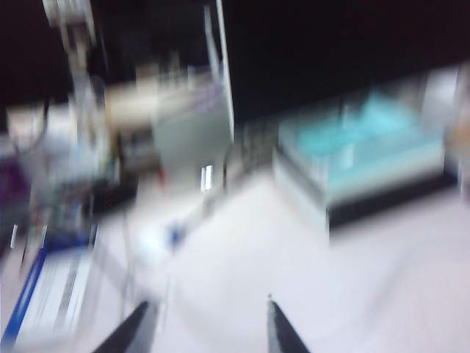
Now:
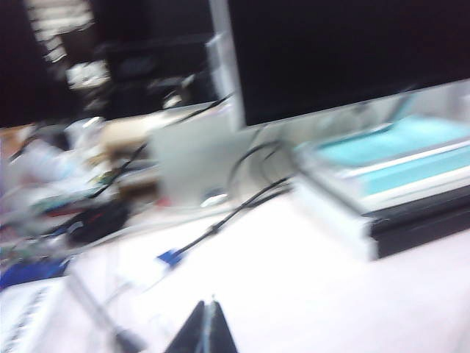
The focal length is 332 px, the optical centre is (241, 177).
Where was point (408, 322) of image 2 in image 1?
[351, 278]
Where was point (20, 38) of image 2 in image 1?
[30, 29]
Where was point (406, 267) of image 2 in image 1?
[356, 236]
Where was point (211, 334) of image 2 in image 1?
on the gripper
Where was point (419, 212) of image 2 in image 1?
[370, 193]
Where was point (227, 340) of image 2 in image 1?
on the gripper
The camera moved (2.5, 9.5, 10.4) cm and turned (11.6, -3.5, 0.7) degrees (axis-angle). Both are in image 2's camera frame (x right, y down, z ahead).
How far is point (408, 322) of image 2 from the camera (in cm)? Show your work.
In image 1: (351, 278)
Lens distortion: small
Without the rotation = (351, 278) rotated by (-11.6, 3.5, -0.7) degrees = (387, 359)
Parallax in y = 359 − 322 = 37 px
Pixels from centre = 359 − 177 = 182 px
Depth = (focal length × move down − pixels from centre × move ahead) / parallax = (332 × 9.5 − 182 × 10.4) / 37 = (3154 − 1892.8) / 37 = 1261.2 / 37 = 34.1 cm
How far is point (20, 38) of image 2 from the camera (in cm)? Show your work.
In image 1: (30, 29)
Lens distortion: small
Without the rotation = (30, 29) rotated by (-11.6, 3.5, -0.7) degrees = (68, 110)
Parallax in y = 110 − 38 = 72 px
Pixels from centre = 110 − 177 = -67 px
Depth = (focal length × move down − pixels from centre × move ahead) / parallax = (332 × 9.5 − (-67) × 10.4) / 72 = (3154 − (-696.8)) / 72 = 3850.8 / 72 = 53.5 cm
